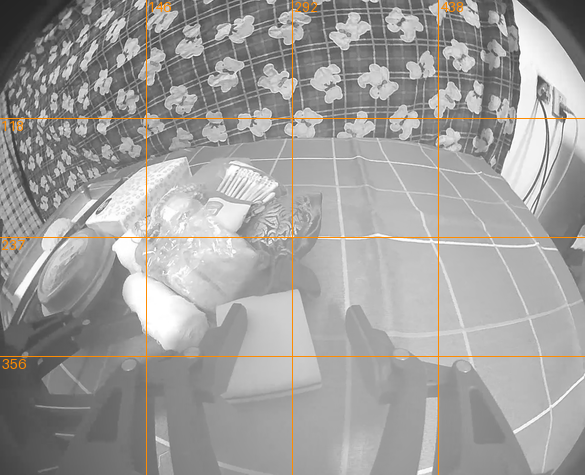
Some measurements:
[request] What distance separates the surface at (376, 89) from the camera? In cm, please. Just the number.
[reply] 31.6
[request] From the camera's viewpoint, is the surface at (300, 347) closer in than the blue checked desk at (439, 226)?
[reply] yes
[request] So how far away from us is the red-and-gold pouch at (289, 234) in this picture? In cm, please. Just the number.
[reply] 16.4
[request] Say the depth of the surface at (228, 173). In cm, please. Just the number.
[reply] 19.8
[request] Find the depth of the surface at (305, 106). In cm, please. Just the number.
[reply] 36.3
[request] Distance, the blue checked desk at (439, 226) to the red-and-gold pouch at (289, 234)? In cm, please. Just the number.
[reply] 15.9
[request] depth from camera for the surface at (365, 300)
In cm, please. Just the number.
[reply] 15.0
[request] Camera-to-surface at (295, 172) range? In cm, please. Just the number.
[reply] 29.6
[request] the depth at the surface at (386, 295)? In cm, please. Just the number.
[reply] 15.1
